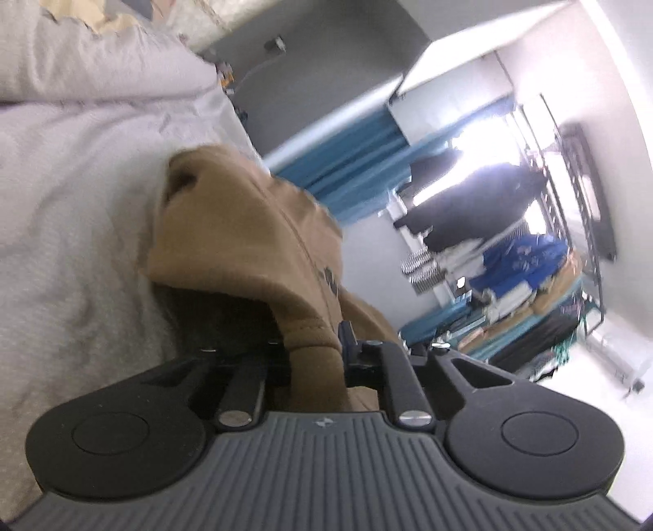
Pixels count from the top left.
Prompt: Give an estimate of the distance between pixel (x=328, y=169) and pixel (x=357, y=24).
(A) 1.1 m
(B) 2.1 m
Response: A

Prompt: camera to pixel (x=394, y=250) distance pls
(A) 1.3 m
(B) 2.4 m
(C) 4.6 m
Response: B

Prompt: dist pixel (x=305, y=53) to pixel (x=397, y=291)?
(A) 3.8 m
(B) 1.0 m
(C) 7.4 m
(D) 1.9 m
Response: D

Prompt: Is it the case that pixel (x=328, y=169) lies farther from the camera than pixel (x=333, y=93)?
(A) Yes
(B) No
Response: A

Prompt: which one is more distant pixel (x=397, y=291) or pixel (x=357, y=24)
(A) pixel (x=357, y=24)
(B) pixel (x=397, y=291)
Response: B

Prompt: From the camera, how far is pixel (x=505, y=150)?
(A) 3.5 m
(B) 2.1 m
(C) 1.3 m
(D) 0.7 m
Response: B

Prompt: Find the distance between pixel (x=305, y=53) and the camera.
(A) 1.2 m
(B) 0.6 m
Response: A

